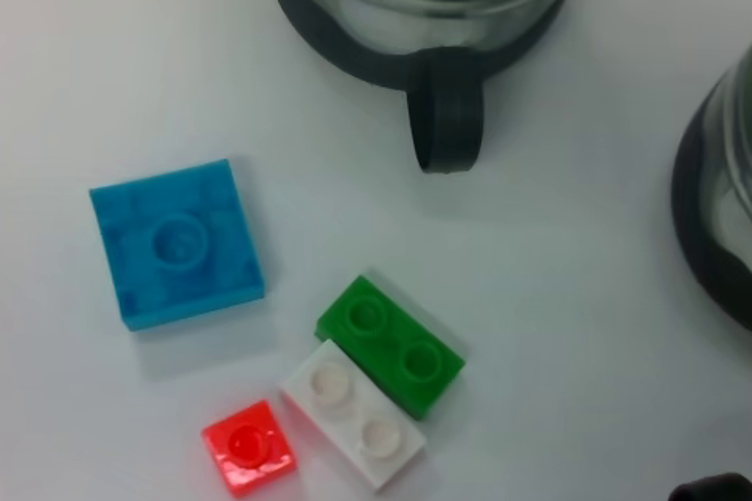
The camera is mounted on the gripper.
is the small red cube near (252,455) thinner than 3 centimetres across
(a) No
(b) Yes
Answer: (b)
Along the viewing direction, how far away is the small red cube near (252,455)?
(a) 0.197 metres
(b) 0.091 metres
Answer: (a)
